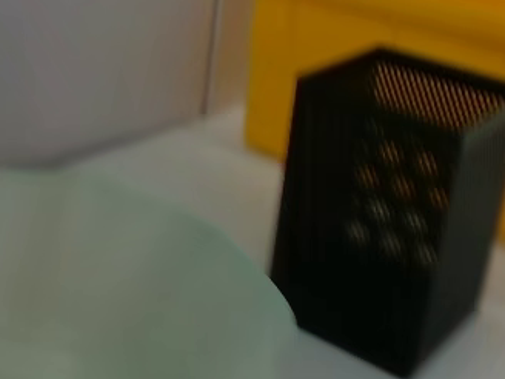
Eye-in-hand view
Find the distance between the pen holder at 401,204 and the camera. 34.7 centimeters or so.
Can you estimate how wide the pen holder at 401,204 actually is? Approximately 9.4 centimeters.
